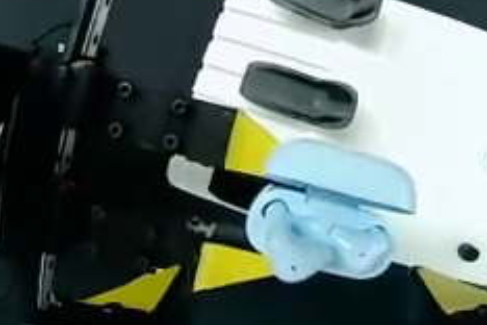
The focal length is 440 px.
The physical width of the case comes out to four centimetres.
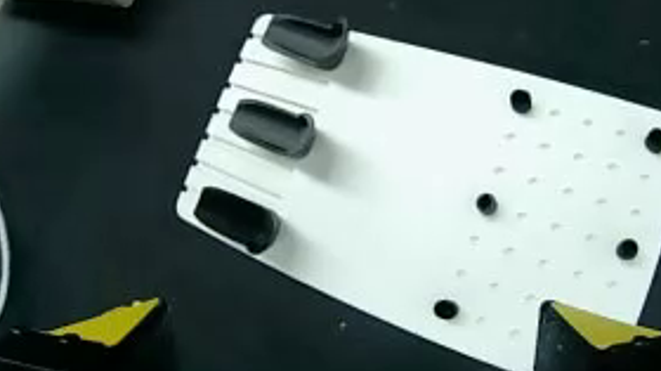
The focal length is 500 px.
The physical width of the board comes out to sixteen centimetres.
